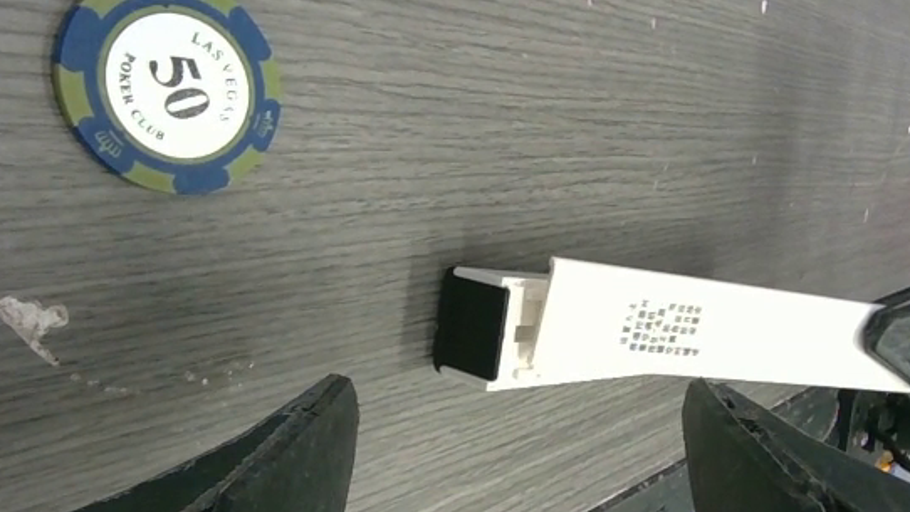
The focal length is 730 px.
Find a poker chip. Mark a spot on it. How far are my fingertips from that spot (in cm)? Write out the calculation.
Where the fingertips would meet: pixel (529, 393), depth ≈ 14.9 cm
Poker chip: pixel (162, 59), depth ≈ 13.0 cm
Ahead = object depth - fingertip depth = 13.0 - 14.9 = -1.9 cm
Right of the fingertips ≈ -6.6 cm
Down from the fingertips ≈ -6.3 cm
Distance = sqrt(ahead^2 + right^2 + down^2) = sqrt((-1.9)^2 + (-6.6)^2 + (-6.3)^2) = 9.3 cm
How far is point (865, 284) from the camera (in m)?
0.463
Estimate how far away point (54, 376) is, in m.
0.130
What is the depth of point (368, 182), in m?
0.172
